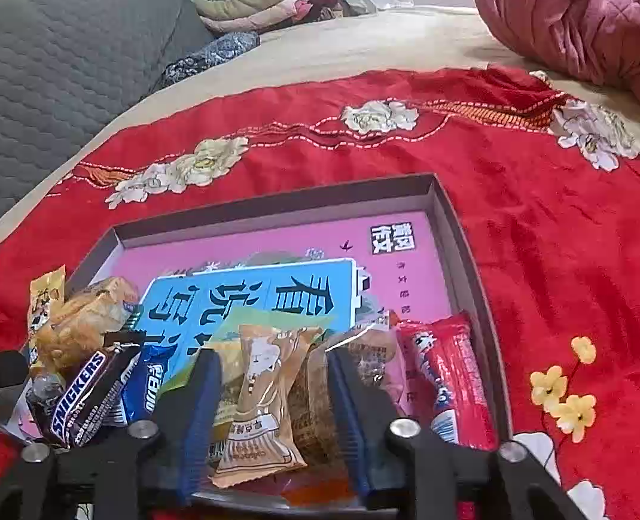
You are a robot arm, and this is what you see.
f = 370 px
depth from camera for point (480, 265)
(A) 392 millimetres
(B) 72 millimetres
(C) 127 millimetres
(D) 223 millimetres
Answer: (D)
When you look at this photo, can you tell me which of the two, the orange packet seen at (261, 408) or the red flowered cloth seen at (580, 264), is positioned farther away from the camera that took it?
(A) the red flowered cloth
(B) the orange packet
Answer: (A)
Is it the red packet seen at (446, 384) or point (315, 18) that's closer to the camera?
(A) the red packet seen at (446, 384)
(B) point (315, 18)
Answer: (A)
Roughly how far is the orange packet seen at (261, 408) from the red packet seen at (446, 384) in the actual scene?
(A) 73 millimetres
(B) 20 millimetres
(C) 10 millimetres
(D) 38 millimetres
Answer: (A)
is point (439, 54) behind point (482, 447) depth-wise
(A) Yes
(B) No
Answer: (A)
